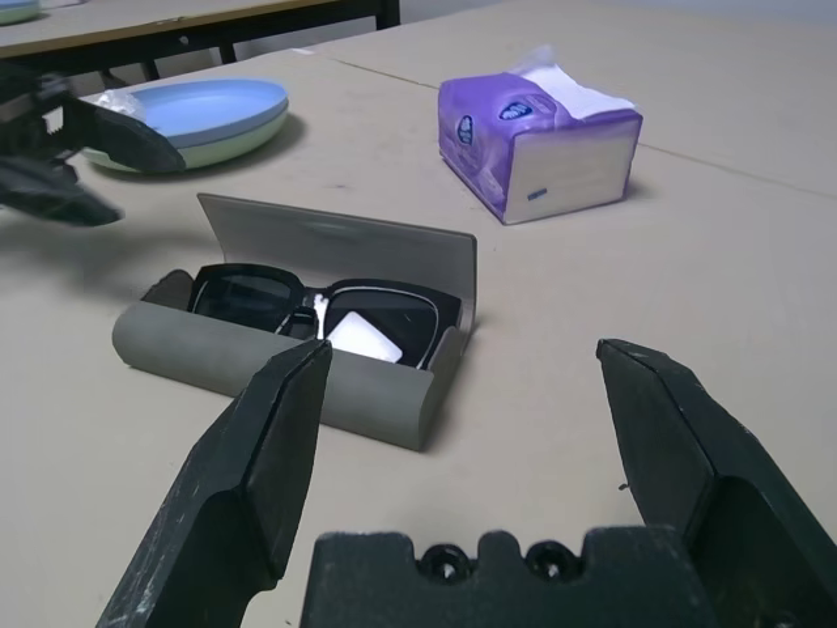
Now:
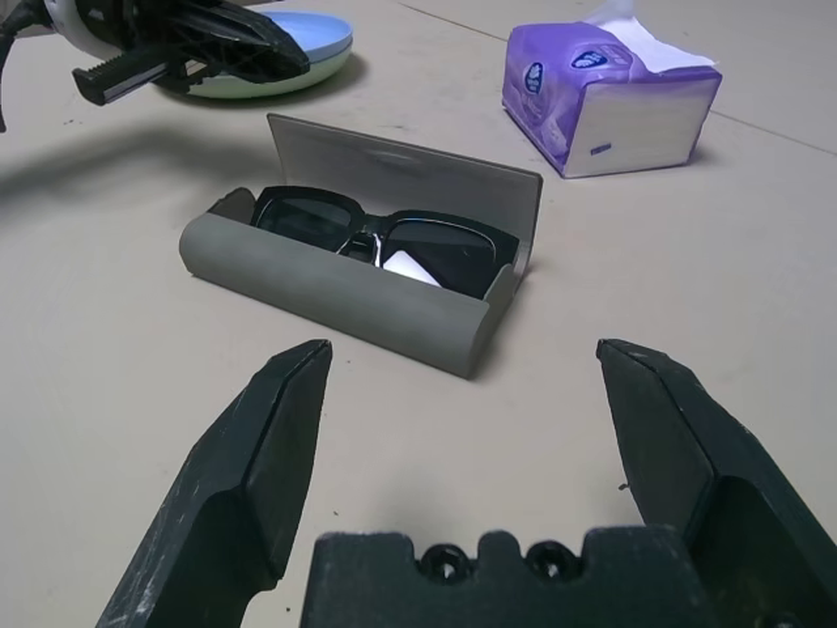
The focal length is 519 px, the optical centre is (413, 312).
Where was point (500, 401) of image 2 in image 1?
[454, 472]
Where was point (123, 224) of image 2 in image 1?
[56, 317]
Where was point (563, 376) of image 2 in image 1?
[516, 437]
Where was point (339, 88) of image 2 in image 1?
[278, 151]
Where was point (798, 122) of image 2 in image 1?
[720, 149]
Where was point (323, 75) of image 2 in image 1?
[260, 140]
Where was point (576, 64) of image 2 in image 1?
[503, 116]
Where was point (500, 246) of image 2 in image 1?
[441, 308]
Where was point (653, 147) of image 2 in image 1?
[587, 187]
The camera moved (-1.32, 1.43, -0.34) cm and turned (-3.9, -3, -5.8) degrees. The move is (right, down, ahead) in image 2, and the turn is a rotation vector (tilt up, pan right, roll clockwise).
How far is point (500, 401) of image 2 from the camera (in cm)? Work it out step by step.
Same point in image 1: (454, 472)
Lens distortion: small
With the camera's turn undone = (454, 472) rotated by (3.9, 3, 5.8) degrees = (466, 439)
Shift in y = 439 - 401 = 38 px
Pixels from centre = 439 - 312 = 127 px
Depth = (focal length * move down - pixels from centre * move ahead) / shift = (519 * 1.43 - 127 * (-0.34)) / 38 = (742.17 - (-43.18)) / 38 = 785.35 / 38 = 20.7 cm
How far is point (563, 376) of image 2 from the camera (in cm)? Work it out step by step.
Same point in image 1: (516, 437)
Lens distortion: small
With the camera's turn undone = (516, 437) rotated by (3.9, 3, 5.8) degrees = (531, 412)
Shift in y = 412 - 376 = 36 px
Pixels from centre = 412 - 312 = 100 px
Depth = (focal length * move down - pixels from centre * move ahead) / shift = (519 * 1.43 - 100 * (-0.34)) / 36 = (742.17 - (-34)) / 36 = 776.17 / 36 = 21.6 cm
